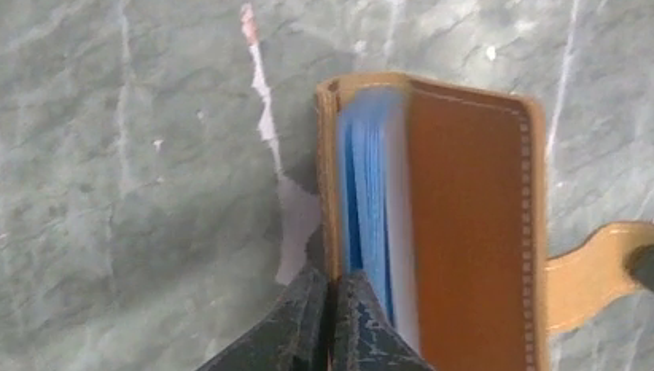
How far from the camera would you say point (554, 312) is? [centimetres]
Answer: about 17.3 centimetres
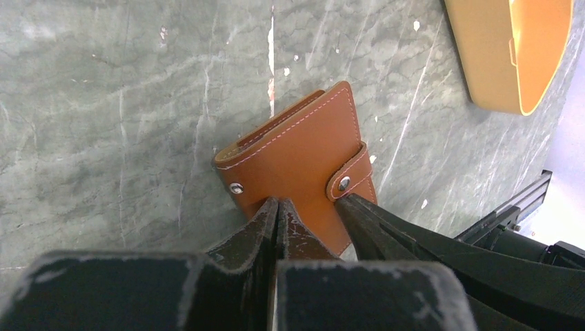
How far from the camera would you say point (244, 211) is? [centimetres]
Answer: about 14.5 centimetres
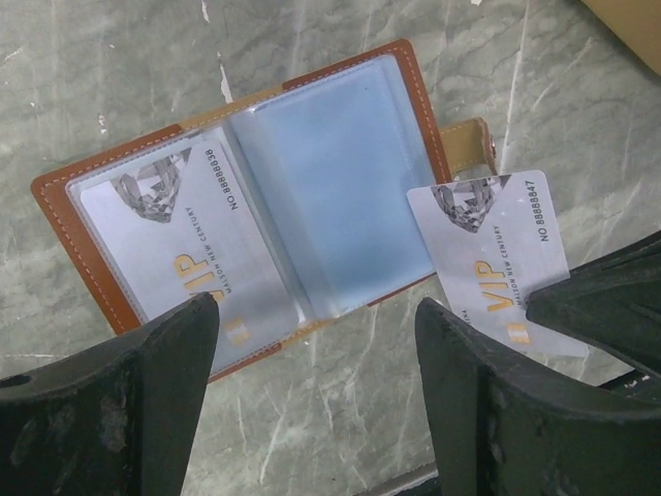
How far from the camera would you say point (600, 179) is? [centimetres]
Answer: about 23.4 centimetres
